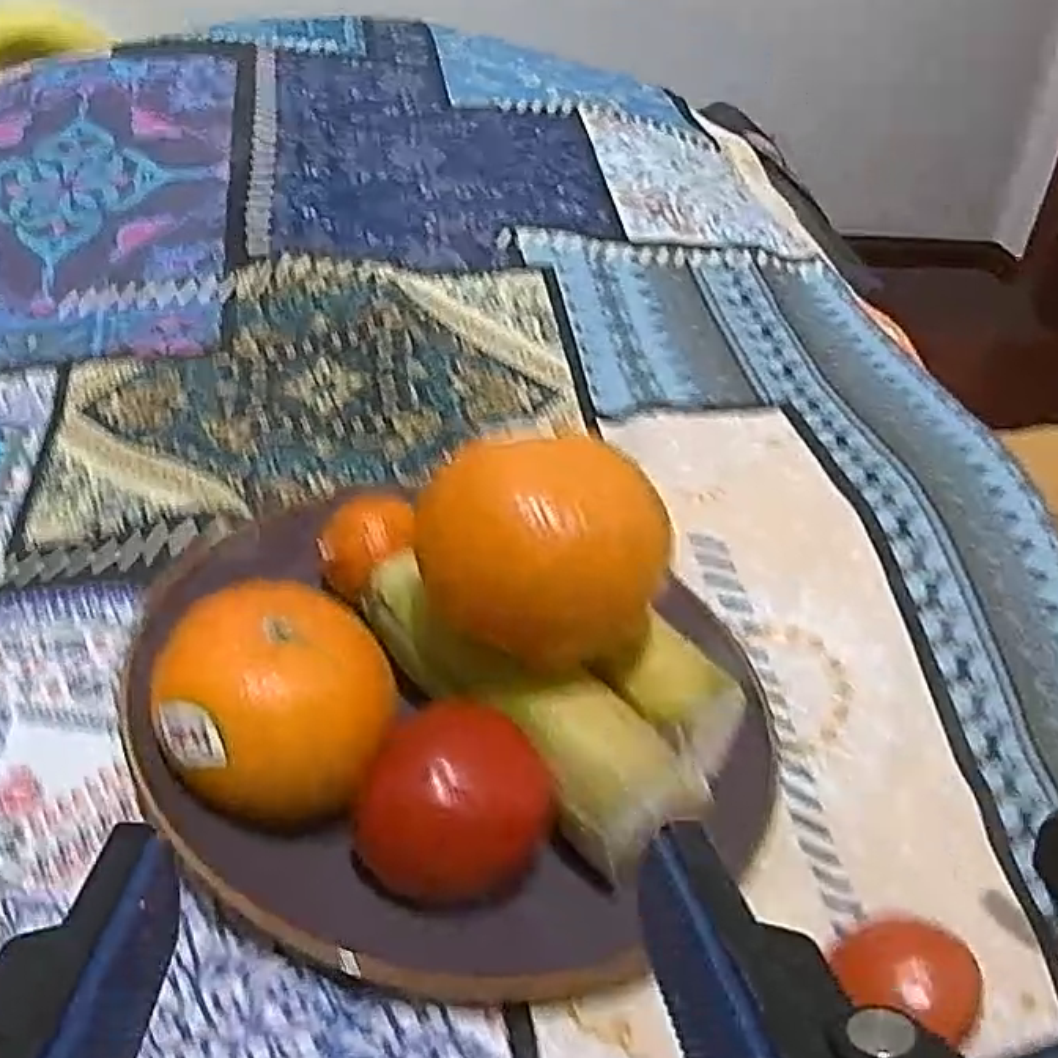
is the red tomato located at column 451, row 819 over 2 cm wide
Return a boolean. True
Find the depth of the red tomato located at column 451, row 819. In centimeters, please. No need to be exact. Roughly 22 cm.
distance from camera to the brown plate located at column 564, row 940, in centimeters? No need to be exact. 23 cm from the camera.
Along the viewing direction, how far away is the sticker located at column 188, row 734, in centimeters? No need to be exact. It's about 23 cm away.
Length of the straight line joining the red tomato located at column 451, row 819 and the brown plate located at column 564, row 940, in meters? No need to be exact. I get 0.05 m.
